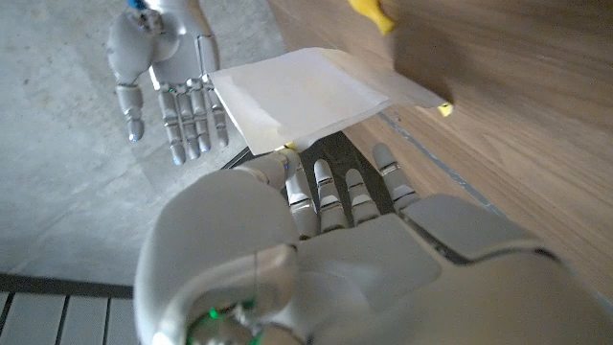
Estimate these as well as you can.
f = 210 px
Pixel (433, 169) and pixel (504, 74): distance? In millimetres, please.
201
Pixel (504, 74): more than 90 millimeters from the lens or not?
yes
i need the depth for pixel (444, 127)
In millimetres, please.
286
Tell me if pixel (547, 98) is nearer to the camera than 300 millimeters.
yes
Let me know the depth of pixel (553, 70). In millimetres, please.
154
Is the distance from the camera to pixel (471, 98) smaller than the distance from the camera to pixel (433, 169)?
yes
